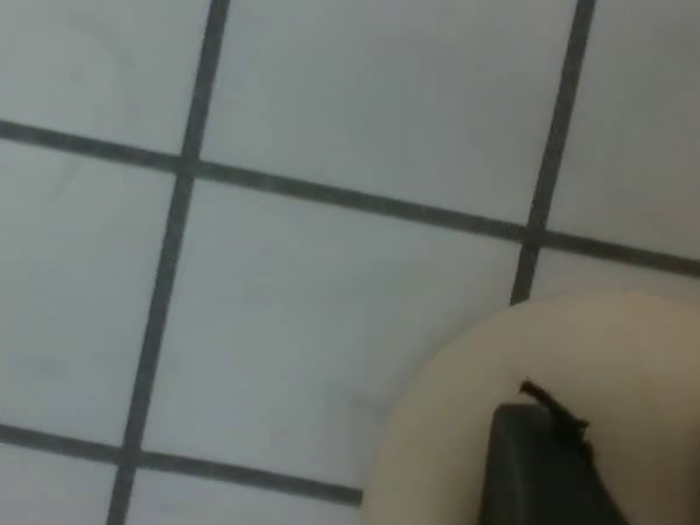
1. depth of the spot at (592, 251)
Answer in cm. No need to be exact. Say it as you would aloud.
Fifteen centimetres
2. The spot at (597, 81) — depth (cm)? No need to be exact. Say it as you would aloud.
Fourteen centimetres
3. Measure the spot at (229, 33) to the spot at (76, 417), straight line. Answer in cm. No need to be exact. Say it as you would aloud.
Five centimetres
